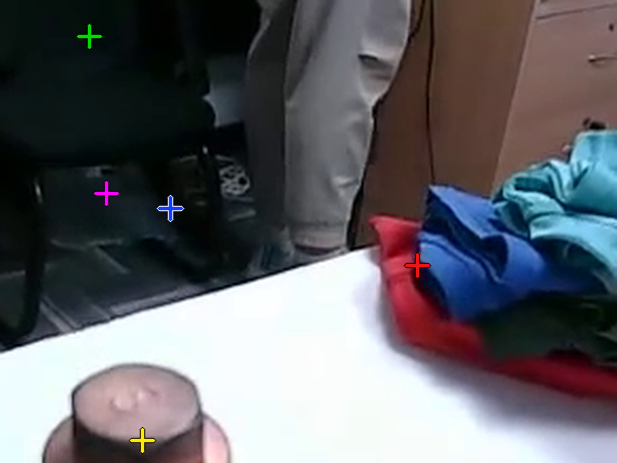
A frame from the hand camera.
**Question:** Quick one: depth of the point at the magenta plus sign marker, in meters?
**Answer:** It's about 2.47 m away.

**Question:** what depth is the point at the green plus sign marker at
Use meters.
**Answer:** The depth is 2.01 m.

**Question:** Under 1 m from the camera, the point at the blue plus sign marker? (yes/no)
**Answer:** No.

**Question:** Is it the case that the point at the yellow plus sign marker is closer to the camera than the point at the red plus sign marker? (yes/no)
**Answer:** Yes.

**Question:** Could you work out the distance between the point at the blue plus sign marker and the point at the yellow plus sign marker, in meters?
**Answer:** My estimate is 2.35 m.

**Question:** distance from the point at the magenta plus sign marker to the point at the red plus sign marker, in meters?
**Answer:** 2.05 m

